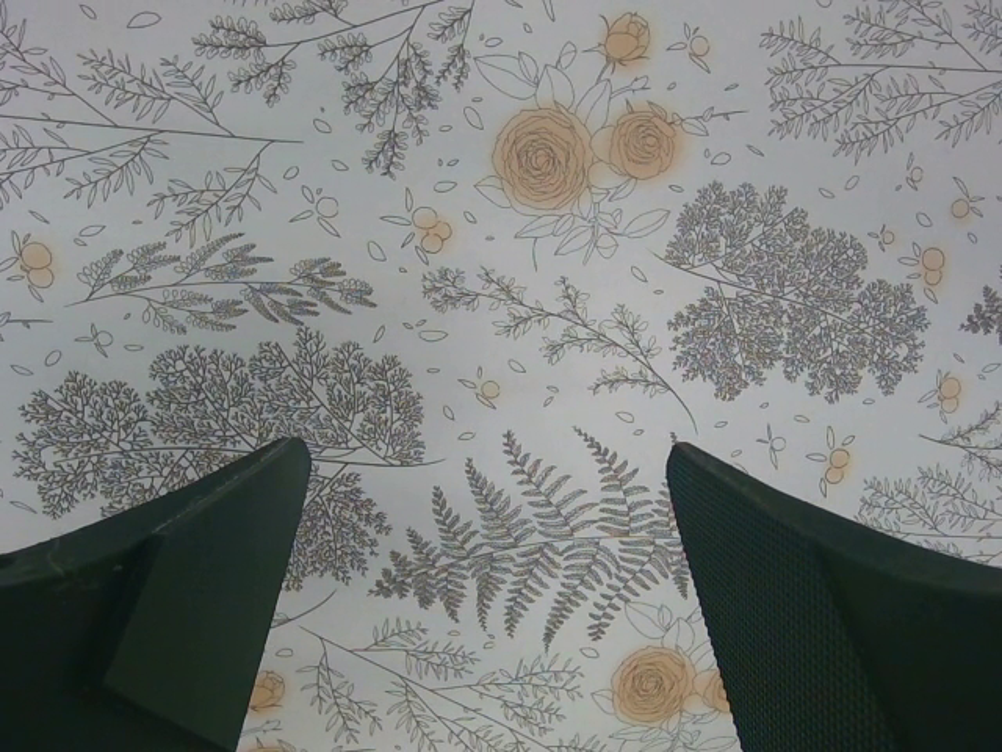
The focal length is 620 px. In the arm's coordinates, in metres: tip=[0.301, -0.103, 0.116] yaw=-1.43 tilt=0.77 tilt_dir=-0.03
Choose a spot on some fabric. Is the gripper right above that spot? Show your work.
Fabric: at (481, 246)
Going straight down, the gripper lands at: (446, 396)
Error right in the picture ~ 0.013 m
Error up in the picture ~ 0.059 m
Picture right, in the arm's axes = (cos(yaw), sin(yaw)) = (cos(-1.43), sin(-1.43)) = (0.140, -0.990)
Picture up, in the arm's axes = (-sin(yaw), cos(yaw)) = (0.990, 0.140)
Move = error right * picture right + error up * picture up = 0.013 * (0.140, -0.990) + 0.059 * (0.990, 0.140) = (0.060, -0.005) m
Goal = tip + move = (0.301, -0.103) + (0.060, -0.005) = (0.361, -0.108) m
Distance to move = sqrt(0.060**2 + (-0.005)**2) = 0.060 m
Lined up (within 0.02 m)? 0.060 >= 0.02, so no
